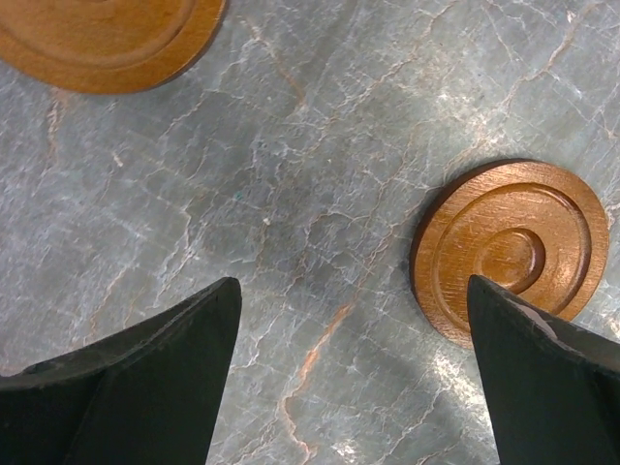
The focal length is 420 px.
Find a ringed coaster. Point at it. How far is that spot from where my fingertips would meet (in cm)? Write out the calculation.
Where the fingertips would meet: pixel (351, 286), depth ≈ 14.9 cm
Ringed coaster: pixel (514, 223), depth ≈ 21.6 cm
Ahead = object depth − fingertip depth = 21.6 − 14.9 = 6.7 cm
Right of the fingertips ≈ 8.4 cm
Down from the fingertips ≈ -2.4 cm
Distance = √(ahead² + right² + down²) = √(6.7² + 8.4² + (-2.4)²) = 11.0 cm
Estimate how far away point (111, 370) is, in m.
0.073
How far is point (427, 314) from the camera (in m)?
0.224
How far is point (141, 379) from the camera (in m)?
0.081
